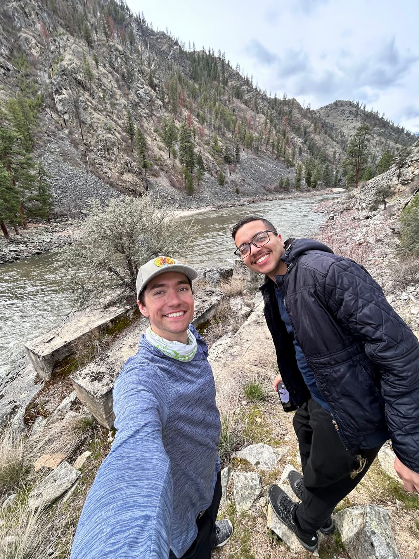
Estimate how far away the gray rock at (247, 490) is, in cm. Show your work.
Edge pixels: (239, 472), (239, 514)
Physical size ≈ 35.0 cm
Size in the image = 514 - 472 = 42 px
Focal length ≈ 220 px
Depth = focal length · physical size / size in the image = 220 · 35.0 / 42 = 183.3 cm
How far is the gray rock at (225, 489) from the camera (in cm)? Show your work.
Edge pixels: (228, 466), (223, 509)
Physical size ≈ 38.3 cm
Size in the image = √((228 - 223)² + (509 - 466)²) = 43 px
Depth = focal length · physical size / size in the image = 220 · 38.3 / 43 = 196.0 cm
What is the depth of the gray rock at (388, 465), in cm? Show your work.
Edge pixels: (386, 444), (395, 480)
Physical size ≈ 30.3 cm
Size in the image = √((395 - 386)² + (480 - 444)²) = 37 px
Depth = focal length · physical size / size in the image = 220 · 30.3 / 37 = 180.2 cm
